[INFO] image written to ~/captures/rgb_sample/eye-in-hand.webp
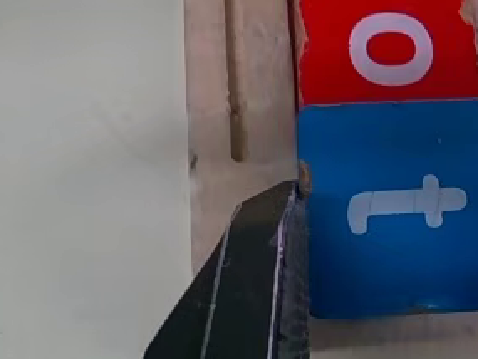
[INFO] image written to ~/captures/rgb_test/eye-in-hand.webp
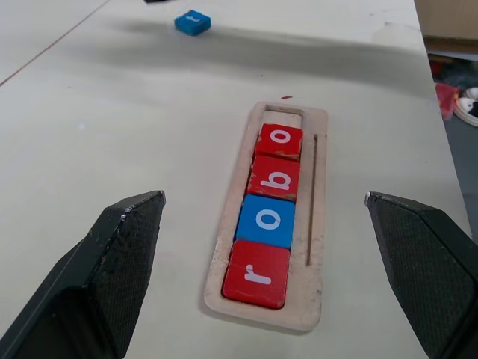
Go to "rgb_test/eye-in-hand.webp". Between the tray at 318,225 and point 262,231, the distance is 3.4 cm.
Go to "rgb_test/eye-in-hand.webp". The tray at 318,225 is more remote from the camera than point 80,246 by 10.9 cm.
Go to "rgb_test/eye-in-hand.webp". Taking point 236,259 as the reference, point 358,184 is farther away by 4.4 cm.
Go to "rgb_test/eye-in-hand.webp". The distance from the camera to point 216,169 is 20.3 cm.
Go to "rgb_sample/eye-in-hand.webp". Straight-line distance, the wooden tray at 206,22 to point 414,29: 3.8 cm.
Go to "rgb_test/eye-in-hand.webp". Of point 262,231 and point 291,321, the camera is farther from point 262,231.
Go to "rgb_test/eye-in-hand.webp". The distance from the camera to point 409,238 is 7.7 cm.
